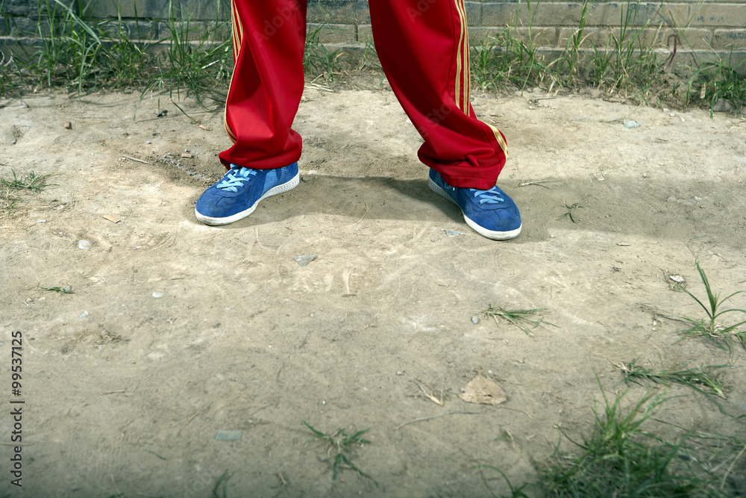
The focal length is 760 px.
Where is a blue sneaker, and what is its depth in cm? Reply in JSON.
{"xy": [242, 193], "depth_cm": 181.7}
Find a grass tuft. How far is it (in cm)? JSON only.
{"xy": [682, 377], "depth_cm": 139.3}
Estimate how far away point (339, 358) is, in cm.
143.1
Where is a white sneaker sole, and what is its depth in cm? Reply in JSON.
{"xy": [251, 209], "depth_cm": 184.4}
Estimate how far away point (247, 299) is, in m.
1.564
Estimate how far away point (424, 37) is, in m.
1.650
